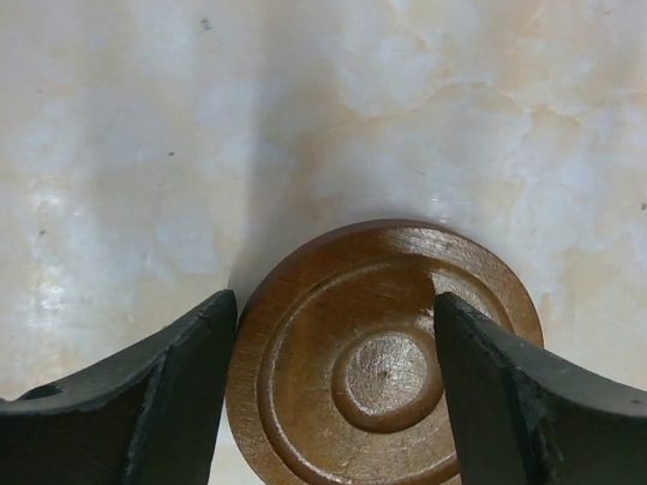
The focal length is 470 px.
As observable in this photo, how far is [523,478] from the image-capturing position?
77 millimetres

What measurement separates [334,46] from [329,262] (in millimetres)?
65

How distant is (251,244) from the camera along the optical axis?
15.0 cm

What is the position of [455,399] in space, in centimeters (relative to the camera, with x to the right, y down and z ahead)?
(3.5, 4.1, 12.2)

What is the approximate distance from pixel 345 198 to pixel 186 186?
0.161ft

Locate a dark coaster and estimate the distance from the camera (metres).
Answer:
[363,370], 0.155 metres

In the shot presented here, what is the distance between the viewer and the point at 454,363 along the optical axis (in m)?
0.123

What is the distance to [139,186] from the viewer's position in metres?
0.142

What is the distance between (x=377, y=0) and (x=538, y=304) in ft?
0.383

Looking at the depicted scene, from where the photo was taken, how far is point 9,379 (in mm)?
150

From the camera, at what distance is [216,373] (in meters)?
0.126

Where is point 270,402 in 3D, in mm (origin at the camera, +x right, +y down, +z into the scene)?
(-17, 52, 153)

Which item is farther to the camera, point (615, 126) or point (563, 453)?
point (615, 126)

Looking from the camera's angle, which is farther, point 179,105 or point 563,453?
point 179,105

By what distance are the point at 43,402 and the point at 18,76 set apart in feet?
0.345

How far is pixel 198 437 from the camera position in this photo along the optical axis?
0.361 ft

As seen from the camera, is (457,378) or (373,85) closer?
(457,378)

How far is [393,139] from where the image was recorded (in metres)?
0.148
